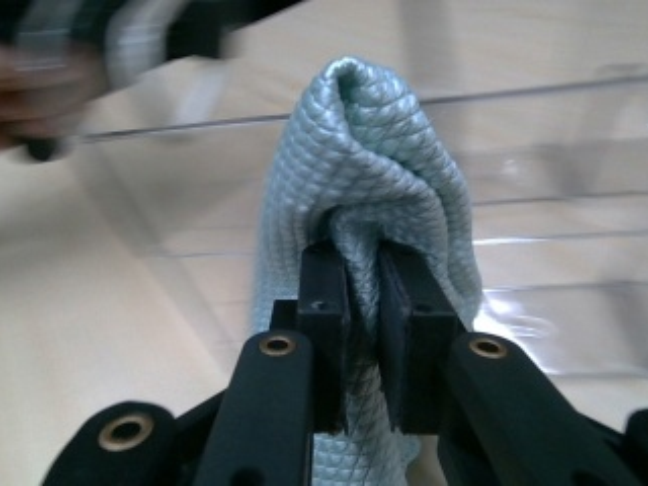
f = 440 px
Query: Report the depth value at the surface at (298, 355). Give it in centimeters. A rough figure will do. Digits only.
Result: 7
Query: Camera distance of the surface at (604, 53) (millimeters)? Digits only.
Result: 329
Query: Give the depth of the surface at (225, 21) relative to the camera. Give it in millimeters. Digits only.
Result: 167
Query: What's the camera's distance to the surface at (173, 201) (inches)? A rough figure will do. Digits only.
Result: 11
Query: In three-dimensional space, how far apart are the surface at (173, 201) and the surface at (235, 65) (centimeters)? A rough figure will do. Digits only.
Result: 20
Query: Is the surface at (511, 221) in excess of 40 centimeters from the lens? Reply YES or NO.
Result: NO
